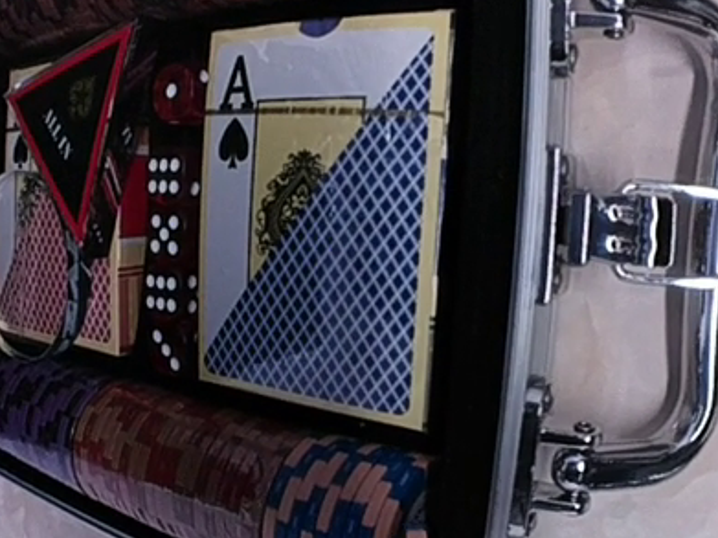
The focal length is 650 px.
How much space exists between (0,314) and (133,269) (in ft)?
0.20

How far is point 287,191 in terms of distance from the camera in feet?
0.48

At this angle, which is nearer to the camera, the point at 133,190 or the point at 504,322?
the point at 504,322

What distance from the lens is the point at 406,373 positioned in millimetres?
137

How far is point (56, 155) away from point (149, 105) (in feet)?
0.10

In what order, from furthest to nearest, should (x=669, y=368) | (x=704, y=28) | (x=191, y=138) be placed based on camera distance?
(x=191, y=138) → (x=669, y=368) → (x=704, y=28)

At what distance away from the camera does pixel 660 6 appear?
109 mm

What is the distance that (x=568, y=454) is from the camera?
0.393 ft

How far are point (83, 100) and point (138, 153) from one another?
2.3cm

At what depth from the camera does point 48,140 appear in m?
0.17

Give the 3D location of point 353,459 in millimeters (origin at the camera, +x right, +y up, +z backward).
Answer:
(-1, -42, -138)

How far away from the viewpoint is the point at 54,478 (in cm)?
19.5

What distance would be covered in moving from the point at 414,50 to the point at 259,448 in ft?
0.31

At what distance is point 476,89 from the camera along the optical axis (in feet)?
0.39

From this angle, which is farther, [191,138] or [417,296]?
[191,138]

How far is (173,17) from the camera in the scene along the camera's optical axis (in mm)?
160

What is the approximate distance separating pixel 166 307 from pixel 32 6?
3.99 inches

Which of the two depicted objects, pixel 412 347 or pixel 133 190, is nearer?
pixel 412 347

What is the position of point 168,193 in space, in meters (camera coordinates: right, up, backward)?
(-0.052, 0.021, -0.173)

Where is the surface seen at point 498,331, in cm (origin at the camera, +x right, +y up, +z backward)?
(2.6, -1.2, -12.0)

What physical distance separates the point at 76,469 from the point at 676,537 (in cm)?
16.1

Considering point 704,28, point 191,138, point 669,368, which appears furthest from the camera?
point 191,138

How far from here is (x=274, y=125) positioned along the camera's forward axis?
0.15m
